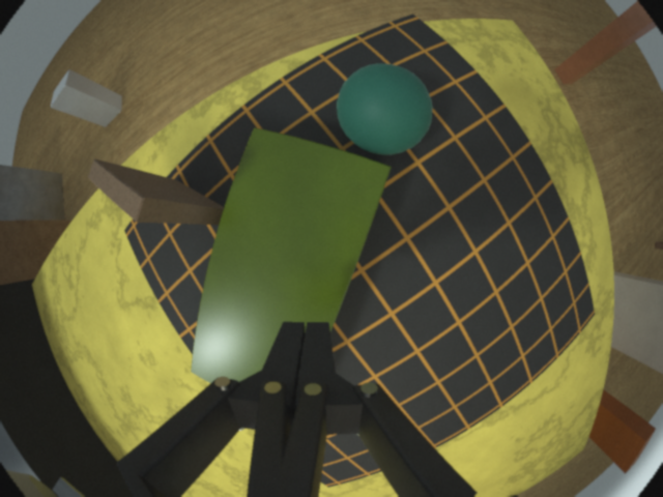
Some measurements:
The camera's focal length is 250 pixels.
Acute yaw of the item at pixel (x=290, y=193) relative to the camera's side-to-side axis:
70°
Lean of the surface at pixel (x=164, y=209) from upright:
0°
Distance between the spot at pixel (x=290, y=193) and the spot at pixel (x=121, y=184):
3.6 inches
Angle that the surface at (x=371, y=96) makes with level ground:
25°
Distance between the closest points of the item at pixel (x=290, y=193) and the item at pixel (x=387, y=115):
0.3 inches
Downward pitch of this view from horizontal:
84°
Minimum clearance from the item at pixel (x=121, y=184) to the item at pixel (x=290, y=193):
0.6 inches
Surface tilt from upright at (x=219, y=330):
90°
